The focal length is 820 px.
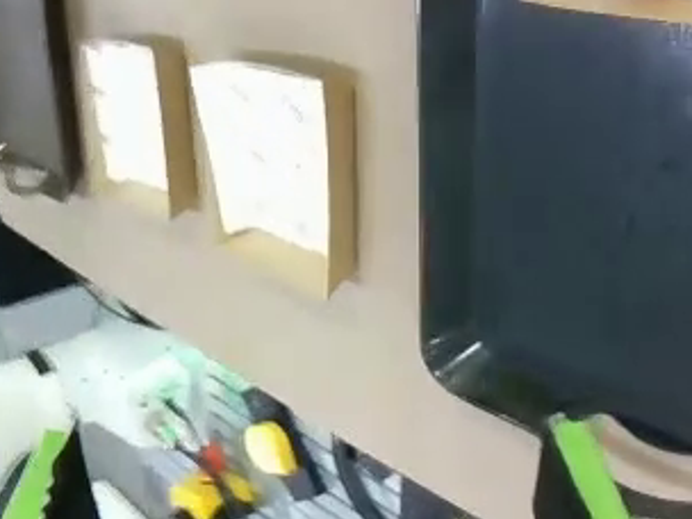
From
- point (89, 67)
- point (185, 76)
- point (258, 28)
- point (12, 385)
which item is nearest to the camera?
point (258, 28)

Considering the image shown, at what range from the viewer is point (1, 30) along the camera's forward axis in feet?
2.951

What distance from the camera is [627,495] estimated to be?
385 mm

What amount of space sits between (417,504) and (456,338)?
14.82 inches

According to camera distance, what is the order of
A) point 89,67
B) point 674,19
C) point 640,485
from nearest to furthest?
1. point 674,19
2. point 640,485
3. point 89,67

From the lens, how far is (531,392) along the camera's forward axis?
44.6 cm

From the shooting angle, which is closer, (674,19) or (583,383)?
(674,19)

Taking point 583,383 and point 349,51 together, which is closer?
point 583,383

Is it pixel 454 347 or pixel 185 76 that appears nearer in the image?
pixel 454 347

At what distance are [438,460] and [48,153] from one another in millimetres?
571

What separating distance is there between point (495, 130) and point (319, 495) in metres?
0.622

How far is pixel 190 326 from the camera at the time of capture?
743mm

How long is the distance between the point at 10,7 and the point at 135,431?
572mm

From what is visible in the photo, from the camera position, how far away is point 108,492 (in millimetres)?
1329

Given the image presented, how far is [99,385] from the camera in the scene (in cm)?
101.9

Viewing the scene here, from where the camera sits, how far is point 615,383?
410mm

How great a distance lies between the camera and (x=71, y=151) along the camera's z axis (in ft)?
2.613

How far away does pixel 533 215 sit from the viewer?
0.418m

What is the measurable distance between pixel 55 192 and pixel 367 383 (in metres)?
0.460

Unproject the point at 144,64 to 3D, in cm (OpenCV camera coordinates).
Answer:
(-15.8, -15.3, 62.4)

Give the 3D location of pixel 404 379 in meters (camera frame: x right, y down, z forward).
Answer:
(0.039, 0.079, 0.543)

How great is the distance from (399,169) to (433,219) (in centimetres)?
6.0

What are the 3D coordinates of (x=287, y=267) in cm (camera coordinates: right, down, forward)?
(-4.1, 0.6, 57.8)
